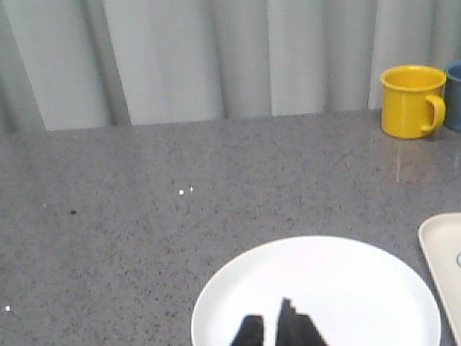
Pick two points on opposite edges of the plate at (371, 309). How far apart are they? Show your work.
Actual span: about 18.4 cm
Opposite edges: (202, 291), (440, 335)
Span in the image = sqrt((440 - 202)^2 + (335 - 291)^2) = 242 px
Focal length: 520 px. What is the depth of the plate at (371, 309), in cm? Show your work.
Distance = focal length * actual span / span in the image = 520 * 18.4 / 242 = 39.5 cm
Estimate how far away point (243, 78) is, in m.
0.701
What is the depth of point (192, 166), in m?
0.625
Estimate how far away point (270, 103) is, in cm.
71.9
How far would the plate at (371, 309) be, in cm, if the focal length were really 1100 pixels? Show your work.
Distance = focal length * actual span / span in the image = 1100 * 18.4 / 242 = 83.6 cm
